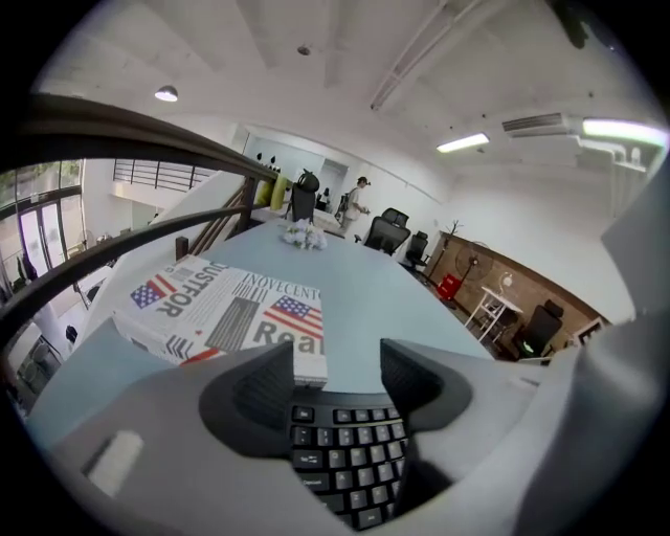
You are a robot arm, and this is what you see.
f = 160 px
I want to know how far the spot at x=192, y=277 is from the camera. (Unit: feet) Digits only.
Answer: 0.6
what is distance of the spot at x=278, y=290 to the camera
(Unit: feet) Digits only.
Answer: 0.8
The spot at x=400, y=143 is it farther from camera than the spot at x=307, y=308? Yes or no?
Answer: yes
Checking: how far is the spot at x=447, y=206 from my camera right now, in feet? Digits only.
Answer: 11.8
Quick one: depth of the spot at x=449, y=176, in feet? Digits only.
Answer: 11.0
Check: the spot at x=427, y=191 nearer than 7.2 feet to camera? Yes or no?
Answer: no
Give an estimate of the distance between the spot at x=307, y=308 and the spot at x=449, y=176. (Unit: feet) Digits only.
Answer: 16.5
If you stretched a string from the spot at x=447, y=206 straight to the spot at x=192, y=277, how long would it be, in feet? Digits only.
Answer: 16.2
